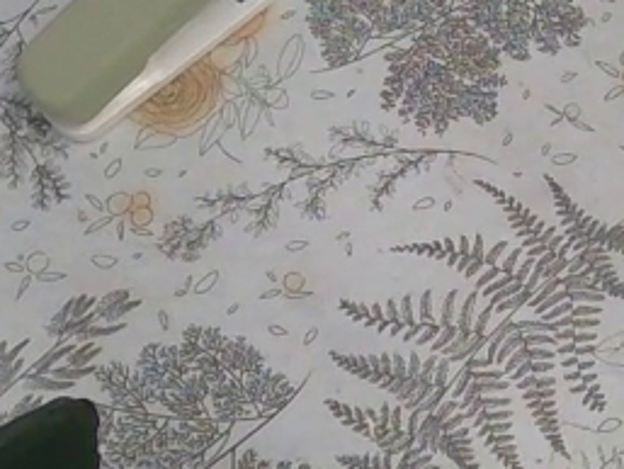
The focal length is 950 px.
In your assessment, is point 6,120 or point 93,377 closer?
point 93,377

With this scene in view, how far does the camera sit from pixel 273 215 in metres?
0.364

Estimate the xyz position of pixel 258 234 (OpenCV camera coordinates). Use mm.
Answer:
(-20, 0, 362)

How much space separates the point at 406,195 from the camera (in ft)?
1.204

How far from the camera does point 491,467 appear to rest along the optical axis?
1.103 feet

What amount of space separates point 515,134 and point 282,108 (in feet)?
0.304

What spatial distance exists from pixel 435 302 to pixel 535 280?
40mm

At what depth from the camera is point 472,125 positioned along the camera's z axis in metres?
0.376

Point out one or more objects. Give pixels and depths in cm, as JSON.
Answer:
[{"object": "flowered tablecloth", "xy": [464, 360], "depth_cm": 34.8}, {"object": "sage-green stapler", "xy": [151, 3], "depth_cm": 33.9}]

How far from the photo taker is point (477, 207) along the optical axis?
1.199 feet

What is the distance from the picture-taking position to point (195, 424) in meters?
0.341

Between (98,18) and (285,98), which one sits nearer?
(98,18)

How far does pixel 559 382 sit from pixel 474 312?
0.041 metres

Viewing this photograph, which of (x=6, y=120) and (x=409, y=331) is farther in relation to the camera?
(x=6, y=120)

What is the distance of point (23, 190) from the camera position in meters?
0.367

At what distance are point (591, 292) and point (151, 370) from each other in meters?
0.168

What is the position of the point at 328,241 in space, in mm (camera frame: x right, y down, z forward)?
(7, 3, 361)

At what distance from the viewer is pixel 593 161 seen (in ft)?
1.218
